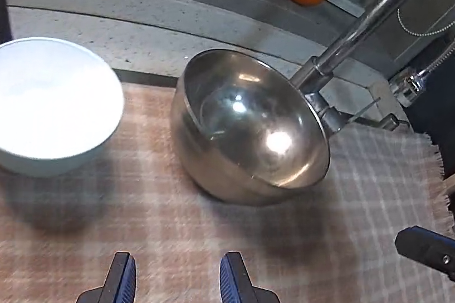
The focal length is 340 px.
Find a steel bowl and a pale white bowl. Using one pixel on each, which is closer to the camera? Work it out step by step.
Steel bowl: at (247, 137), depth: about 31.0 cm
Pale white bowl: at (43, 104), depth: about 20.2 cm
Comparison: 20.2 < 31.0
Closer to the camera: pale white bowl
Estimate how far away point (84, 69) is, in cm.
23.0
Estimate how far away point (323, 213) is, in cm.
34.7
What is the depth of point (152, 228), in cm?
25.6
